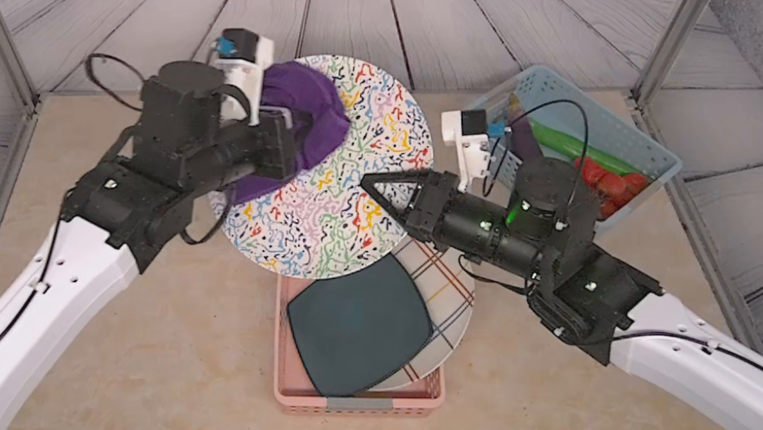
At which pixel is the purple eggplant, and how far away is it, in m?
(522, 140), 1.142 m
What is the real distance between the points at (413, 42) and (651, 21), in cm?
41.8
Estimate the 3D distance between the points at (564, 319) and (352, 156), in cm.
26.8
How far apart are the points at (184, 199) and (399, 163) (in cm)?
26.0
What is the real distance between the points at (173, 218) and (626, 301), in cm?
38.1
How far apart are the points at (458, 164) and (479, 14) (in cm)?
57.1
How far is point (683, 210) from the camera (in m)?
1.096
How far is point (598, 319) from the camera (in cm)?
53.5
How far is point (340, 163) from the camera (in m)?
0.713
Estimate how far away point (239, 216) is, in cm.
72.3
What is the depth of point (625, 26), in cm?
116.3
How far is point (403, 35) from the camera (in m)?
1.177
